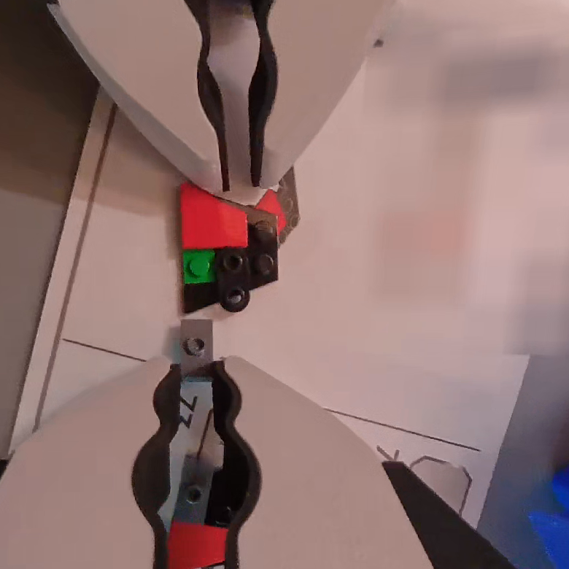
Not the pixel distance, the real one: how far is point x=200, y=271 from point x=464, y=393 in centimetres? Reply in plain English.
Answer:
I'd say 7.8 centimeters.
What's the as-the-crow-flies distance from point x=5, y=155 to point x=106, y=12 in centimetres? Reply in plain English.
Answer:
About 5.8 centimeters, straight-line.
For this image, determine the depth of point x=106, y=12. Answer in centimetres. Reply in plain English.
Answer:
Maybe 11.0 centimeters.
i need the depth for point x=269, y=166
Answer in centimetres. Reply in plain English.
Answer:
The depth is 14.2 centimeters.
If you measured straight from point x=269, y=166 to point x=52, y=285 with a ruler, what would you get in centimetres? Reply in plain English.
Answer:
About 6.2 centimeters.
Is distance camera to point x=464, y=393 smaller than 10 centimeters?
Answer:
No.
